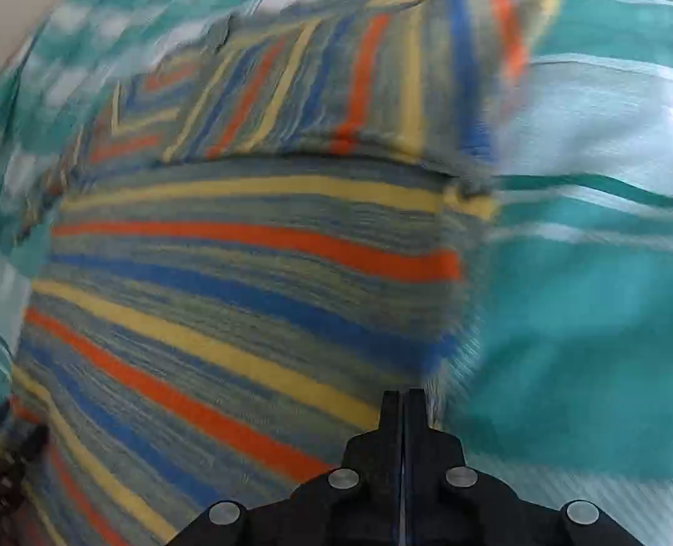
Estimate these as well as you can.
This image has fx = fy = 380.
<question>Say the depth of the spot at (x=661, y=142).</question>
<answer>0.086 metres.</answer>
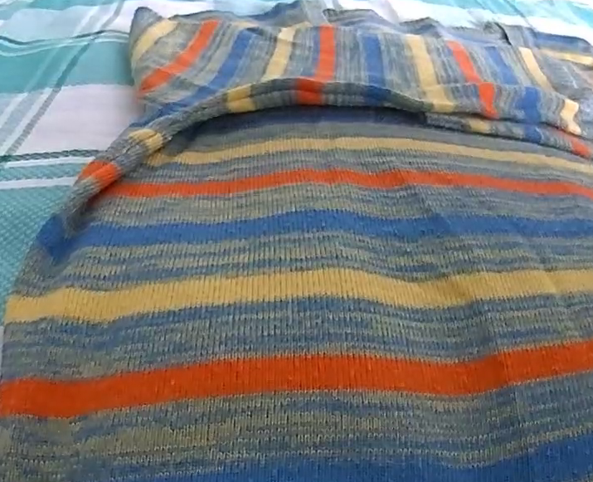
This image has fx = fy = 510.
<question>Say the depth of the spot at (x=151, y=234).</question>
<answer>0.150 metres.</answer>
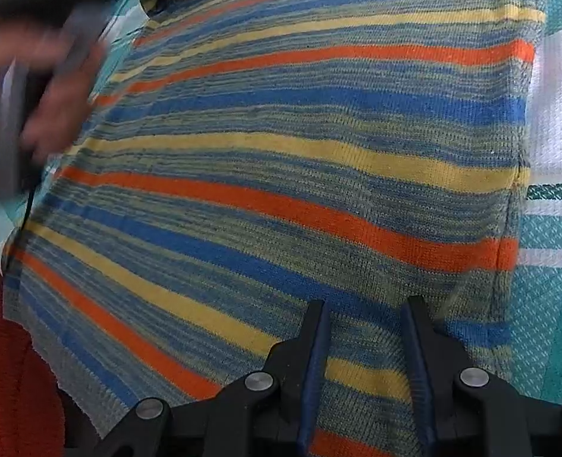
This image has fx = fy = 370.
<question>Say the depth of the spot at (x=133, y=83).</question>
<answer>0.271 metres.</answer>
